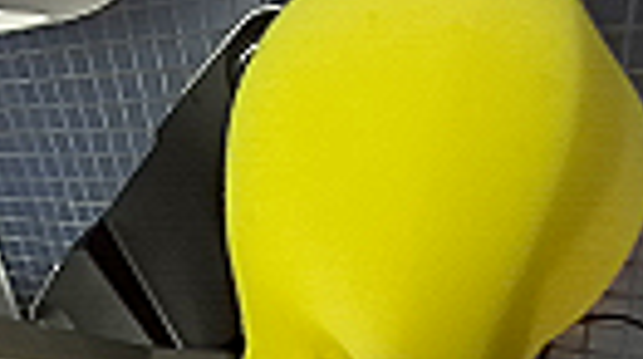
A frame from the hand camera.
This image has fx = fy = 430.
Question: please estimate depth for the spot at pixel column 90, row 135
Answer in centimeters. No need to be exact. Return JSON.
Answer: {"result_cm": 84}

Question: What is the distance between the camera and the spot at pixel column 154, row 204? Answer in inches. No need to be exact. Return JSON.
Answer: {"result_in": 21}

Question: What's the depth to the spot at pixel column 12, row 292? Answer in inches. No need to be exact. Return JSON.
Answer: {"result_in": 43}

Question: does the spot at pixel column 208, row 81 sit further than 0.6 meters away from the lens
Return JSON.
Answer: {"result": false}

